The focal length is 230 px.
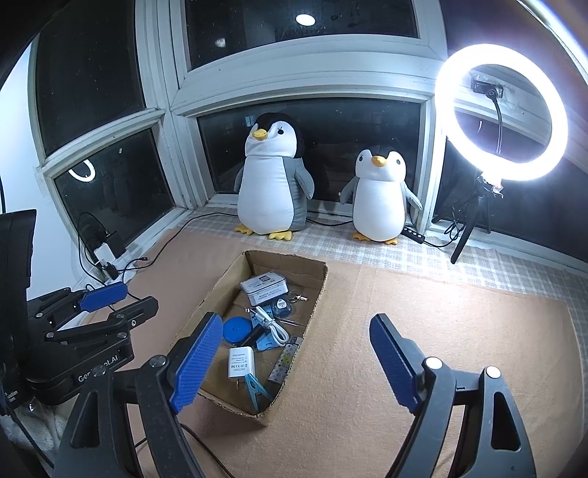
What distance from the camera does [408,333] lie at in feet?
1.041

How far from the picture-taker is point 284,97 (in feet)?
1.468

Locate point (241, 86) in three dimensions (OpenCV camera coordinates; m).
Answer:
(-0.127, -0.402, 0.419)

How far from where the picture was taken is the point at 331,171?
563 millimetres

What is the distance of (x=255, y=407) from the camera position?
24.2cm

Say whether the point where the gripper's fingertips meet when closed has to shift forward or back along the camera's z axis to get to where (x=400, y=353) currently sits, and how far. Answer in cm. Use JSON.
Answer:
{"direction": "back", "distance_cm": 5.0}

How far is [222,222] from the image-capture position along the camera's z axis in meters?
0.642

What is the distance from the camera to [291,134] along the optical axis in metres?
0.449

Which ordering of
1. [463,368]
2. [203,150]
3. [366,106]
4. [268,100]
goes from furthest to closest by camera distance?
[203,150] → [268,100] → [366,106] → [463,368]

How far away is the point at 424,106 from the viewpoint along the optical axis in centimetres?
33.8

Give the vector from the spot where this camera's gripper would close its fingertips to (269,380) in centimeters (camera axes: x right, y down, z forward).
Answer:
(-3.6, 13.2, 14.3)

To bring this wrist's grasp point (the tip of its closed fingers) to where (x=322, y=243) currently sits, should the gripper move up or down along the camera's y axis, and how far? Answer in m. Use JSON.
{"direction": "up", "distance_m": 0.065}

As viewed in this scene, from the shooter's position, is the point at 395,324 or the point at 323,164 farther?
the point at 323,164

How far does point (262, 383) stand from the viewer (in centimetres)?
27.7

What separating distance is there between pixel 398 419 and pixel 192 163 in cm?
82.4

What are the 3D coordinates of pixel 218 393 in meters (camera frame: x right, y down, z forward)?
(-0.111, 0.198, 0.270)

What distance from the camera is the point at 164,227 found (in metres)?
0.652

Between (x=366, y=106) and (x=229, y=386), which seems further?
(x=366, y=106)

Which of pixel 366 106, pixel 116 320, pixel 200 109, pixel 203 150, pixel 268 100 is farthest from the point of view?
pixel 203 150

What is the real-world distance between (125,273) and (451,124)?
0.793m

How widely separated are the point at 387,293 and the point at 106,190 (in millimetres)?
750

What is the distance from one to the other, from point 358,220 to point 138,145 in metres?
0.674

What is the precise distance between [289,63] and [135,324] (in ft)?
1.707

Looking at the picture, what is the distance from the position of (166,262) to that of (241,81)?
49.1 centimetres

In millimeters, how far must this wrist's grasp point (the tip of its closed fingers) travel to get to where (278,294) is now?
234

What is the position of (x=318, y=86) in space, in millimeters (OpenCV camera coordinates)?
(47, -354, 378)

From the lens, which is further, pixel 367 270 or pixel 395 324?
pixel 367 270
